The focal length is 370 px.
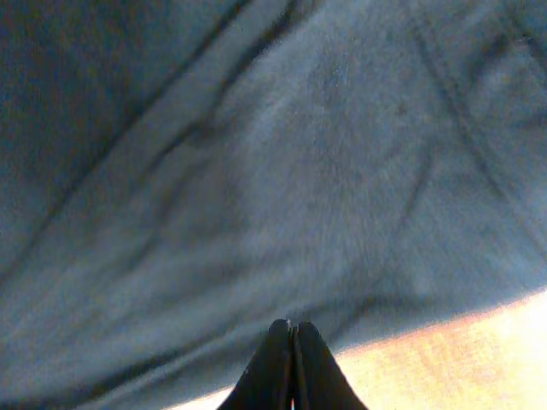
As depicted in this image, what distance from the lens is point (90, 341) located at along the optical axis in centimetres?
22.4

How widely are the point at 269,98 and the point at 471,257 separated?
0.10 m

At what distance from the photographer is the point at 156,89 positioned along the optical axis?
0.16 metres

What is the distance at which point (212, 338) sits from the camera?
0.19m

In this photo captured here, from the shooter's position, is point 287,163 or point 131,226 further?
point 131,226

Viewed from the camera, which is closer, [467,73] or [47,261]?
[467,73]

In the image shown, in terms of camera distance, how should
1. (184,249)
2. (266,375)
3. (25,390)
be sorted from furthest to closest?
(25,390) → (184,249) → (266,375)

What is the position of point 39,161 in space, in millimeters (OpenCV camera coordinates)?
(-118, -22, 192)

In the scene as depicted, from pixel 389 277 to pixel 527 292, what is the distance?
53 millimetres

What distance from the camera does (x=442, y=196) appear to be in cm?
13.8

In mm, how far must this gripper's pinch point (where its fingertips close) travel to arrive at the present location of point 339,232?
68

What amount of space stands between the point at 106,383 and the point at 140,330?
0.06 meters

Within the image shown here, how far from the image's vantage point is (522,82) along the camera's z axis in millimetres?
119

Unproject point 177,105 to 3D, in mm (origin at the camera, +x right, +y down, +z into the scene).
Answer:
(-41, -42, 159)

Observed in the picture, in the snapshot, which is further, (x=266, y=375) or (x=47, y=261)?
(x=47, y=261)

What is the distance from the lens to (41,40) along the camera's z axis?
0.17 meters

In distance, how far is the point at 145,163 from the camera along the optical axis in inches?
6.81

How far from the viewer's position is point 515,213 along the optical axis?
13.2 cm

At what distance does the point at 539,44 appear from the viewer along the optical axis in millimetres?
114

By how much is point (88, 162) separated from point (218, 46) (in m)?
0.09

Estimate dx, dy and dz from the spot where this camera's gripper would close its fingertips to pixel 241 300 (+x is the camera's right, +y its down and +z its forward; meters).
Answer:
(-0.020, 0.012, 0.086)

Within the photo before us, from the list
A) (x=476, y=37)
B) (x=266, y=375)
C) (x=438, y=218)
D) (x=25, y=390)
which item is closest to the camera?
(x=266, y=375)

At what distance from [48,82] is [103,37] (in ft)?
0.13

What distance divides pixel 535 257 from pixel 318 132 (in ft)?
0.31

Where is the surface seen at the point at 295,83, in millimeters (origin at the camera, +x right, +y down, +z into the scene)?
(9, -47, 142)

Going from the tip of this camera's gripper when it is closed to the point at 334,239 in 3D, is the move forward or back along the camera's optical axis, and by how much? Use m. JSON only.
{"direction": "forward", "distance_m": 0.062}

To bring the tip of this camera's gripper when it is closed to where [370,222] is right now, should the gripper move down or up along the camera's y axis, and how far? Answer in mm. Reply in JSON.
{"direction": "up", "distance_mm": 27}
